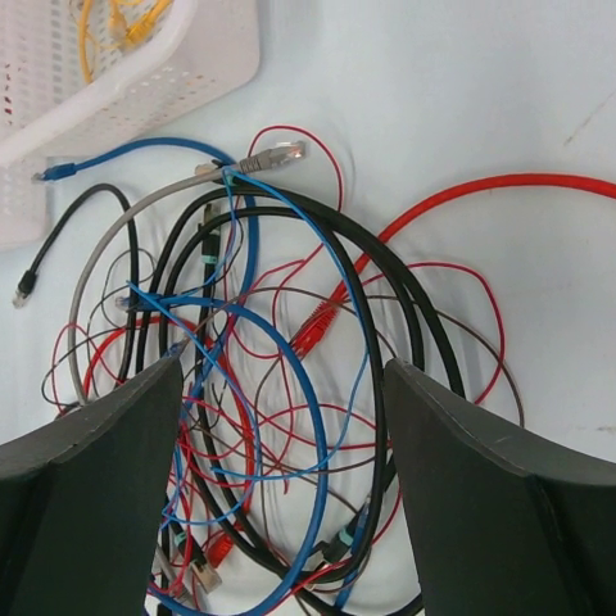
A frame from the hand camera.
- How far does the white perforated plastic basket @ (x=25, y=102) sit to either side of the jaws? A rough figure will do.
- Best guess: 22cm left.
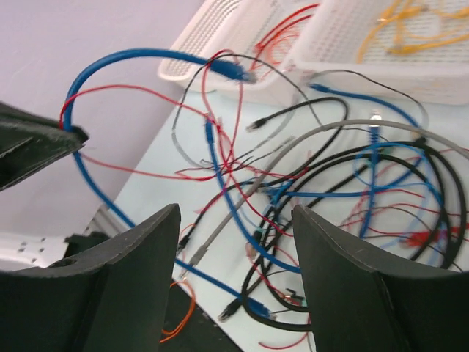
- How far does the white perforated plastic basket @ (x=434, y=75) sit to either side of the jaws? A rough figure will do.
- Best guess: 20cm right.
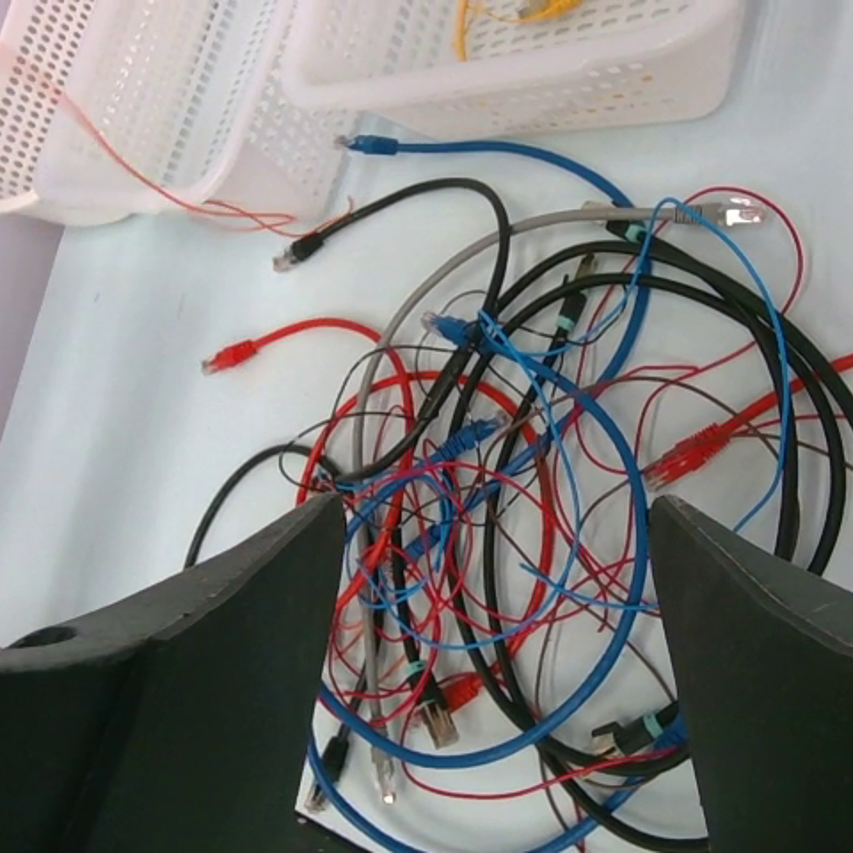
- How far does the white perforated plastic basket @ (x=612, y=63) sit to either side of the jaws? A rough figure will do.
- Best guess: 5cm right.
